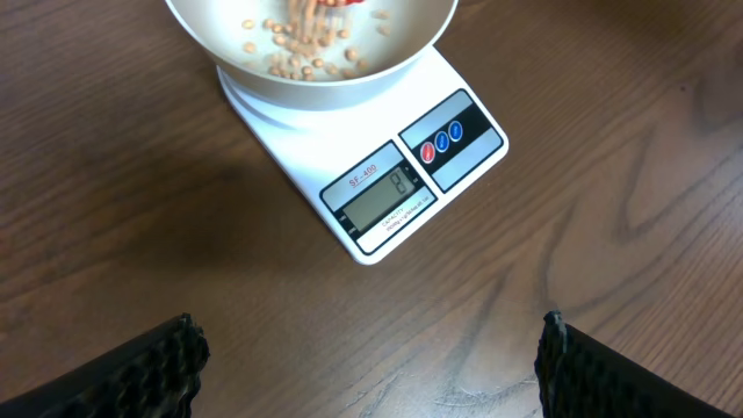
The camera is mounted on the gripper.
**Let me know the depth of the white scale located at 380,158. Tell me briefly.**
In camera coordinates, the white scale located at 380,158 has a depth of 10.7 in.

